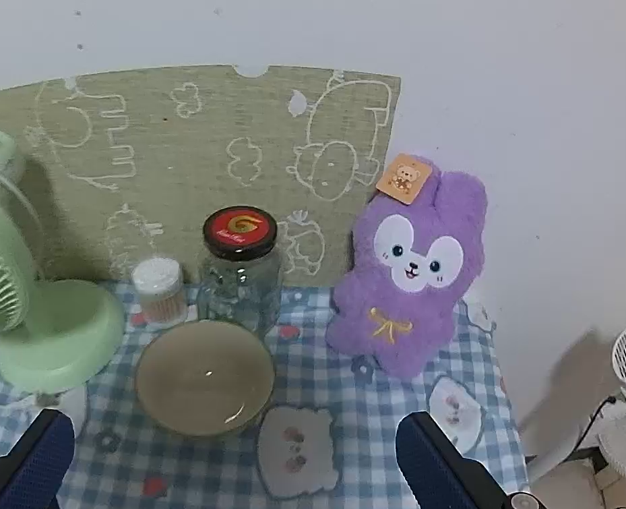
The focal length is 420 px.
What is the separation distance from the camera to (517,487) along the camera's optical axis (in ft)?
1.12

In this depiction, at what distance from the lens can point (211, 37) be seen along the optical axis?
13.00 inches

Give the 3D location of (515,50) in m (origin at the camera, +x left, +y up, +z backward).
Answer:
(-0.207, 0.202, -0.341)

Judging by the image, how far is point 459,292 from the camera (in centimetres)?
40.0

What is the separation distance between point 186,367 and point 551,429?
95.7cm

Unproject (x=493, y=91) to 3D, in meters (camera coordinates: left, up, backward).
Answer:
(-0.188, 0.166, -0.371)

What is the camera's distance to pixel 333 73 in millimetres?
361

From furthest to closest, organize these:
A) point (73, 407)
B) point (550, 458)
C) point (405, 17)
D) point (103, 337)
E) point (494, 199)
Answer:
point (550, 458), point (494, 199), point (103, 337), point (73, 407), point (405, 17)

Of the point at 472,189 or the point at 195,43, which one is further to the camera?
the point at 472,189

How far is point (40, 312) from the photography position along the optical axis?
38.6 cm

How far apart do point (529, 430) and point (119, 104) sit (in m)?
1.04

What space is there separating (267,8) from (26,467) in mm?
365

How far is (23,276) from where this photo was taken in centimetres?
25.0

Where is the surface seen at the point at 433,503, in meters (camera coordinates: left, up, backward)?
(-0.033, -0.060, -0.087)

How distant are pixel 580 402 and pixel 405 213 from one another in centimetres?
77.3

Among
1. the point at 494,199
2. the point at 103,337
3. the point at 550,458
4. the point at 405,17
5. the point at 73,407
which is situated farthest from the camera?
the point at 550,458

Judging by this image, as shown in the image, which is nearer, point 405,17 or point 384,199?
point 405,17

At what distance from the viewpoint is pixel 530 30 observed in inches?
12.82

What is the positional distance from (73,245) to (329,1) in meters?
0.41

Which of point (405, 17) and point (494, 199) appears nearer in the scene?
point (405, 17)

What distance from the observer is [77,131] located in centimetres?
37.3

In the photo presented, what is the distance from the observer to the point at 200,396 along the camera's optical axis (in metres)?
0.37

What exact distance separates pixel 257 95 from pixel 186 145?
0.09m
